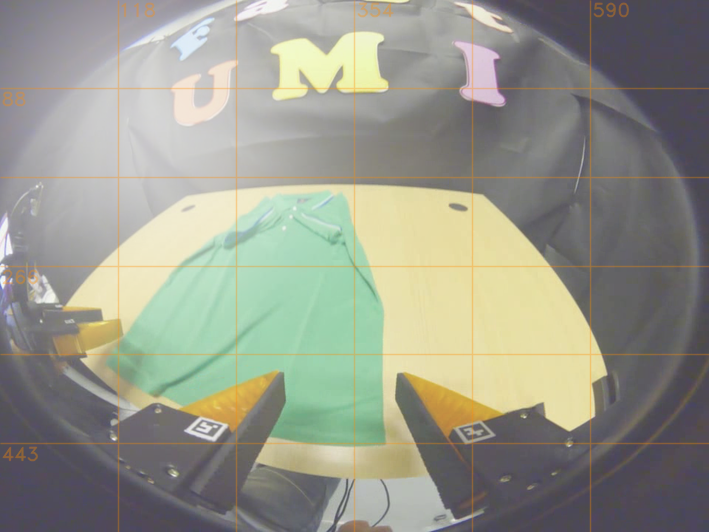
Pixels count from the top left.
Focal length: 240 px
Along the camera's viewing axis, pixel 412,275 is 349 mm out.
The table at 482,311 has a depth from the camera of 284 mm.
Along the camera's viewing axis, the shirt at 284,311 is 292 mm out.
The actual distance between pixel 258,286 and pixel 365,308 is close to 163 mm.
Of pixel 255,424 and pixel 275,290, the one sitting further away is pixel 275,290.
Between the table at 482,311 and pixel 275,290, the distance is 292 mm.
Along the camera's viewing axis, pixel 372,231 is 461 mm out.
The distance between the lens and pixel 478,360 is 223 mm.
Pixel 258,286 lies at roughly 329 mm from the camera.
